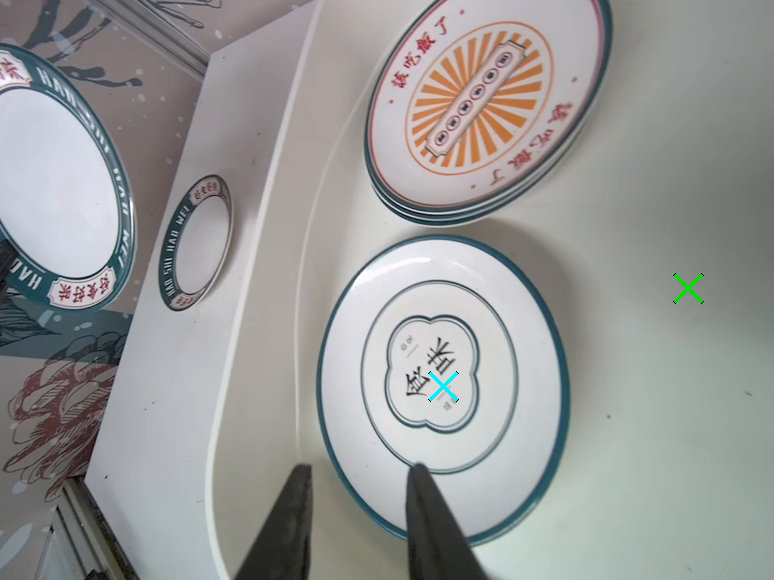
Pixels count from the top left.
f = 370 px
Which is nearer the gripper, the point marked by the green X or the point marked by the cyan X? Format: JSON {"value": "point marked by the cyan X"}
